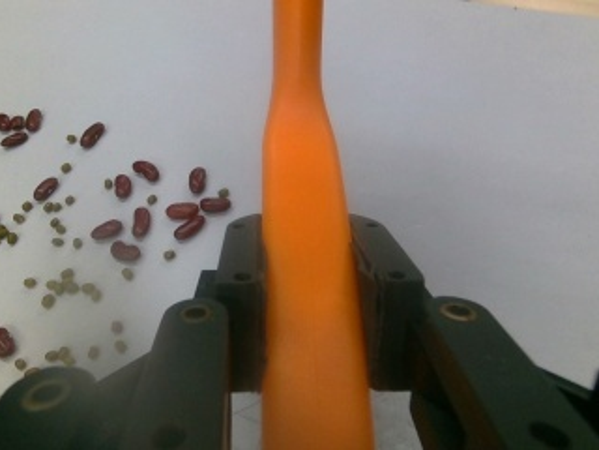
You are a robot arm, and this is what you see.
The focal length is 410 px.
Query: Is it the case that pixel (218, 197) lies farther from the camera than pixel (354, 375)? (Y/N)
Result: Y
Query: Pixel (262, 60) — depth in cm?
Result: approximately 25.1 centimeters
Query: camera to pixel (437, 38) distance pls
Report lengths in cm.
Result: approximately 25.4 centimeters
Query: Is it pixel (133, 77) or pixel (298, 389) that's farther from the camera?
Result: pixel (133, 77)
